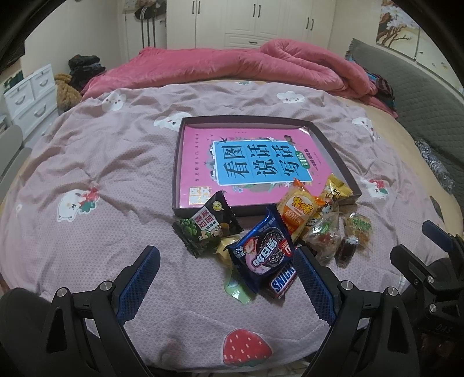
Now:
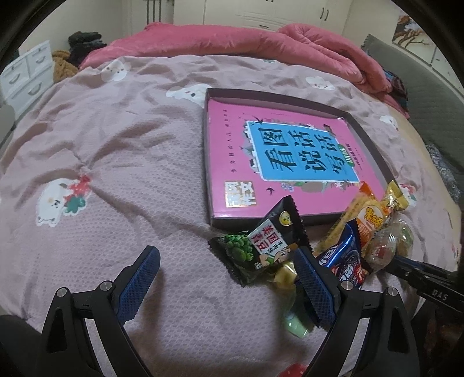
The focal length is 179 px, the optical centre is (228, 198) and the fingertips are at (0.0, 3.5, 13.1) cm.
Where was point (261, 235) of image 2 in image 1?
[201, 217]
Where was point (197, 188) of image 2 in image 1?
[170, 193]
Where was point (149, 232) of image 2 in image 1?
[136, 220]
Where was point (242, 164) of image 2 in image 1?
[204, 175]
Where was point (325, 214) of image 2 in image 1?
[259, 205]
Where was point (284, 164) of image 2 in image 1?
[238, 172]
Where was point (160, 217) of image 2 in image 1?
[142, 210]
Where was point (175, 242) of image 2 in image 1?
[152, 226]
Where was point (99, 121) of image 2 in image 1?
[103, 146]
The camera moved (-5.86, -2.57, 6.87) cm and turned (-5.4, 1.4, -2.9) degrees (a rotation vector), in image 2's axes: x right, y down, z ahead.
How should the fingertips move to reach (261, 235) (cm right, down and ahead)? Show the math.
In image 1: (201, 217)
Lens distortion: small
With the camera's turn undone = (201, 217) rotated by (5.4, -1.4, 2.9) degrees = (196, 199)
Shift in x = 196 - 261 = -65 px
Pixels from centre = 196 - 228 = -32 px
Depth = (focal length * move right - pixels from centre * move ahead) / shift = (179 * (-5.86) - (-32) * 6.87) / (-65) = (-1048.94 - (-219.84)) / (-65) = -829.1 / (-65) = 12.8 cm
Right of the camera: about 2.5 cm
Down from the camera: about 2.7 cm
From the fingertips = (right, down, depth) - fingertips = (2.5, 2.7, 12.8) - (0.0, 3.5, 13.1) = (2.5, -0.8, -0.3) cm
Between the fingers? maybe
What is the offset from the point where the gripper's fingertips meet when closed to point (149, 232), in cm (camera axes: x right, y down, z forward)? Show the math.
In image 1: (136, 220)
Lens distortion: significant, but it mostly cancels in the depth
With the camera's turn undone = (136, 220) rotated by (5.4, -1.4, 2.9) degrees = (130, 198)
Shift in y = 198 - 232 = -34 px
Pixels from centre = 198 - 198 = 0 px
Depth = (focal length * move down - pixels from centre * move ahead) / shift = (179 * (-2.57) - 0 * 6.87) / (-34) = (-460.03 - 0) / (-34) = -460.03 / (-34) = 13.5 cm
Right of the camera: about -6.4 cm
Down from the camera: about 2.7 cm
From the fingertips = (right, down, depth) - fingertips = (-6.4, 2.7, 13.5) - (0.0, 3.5, 13.1) = (-6.4, -0.8, 0.4) cm
Between the fingers? no
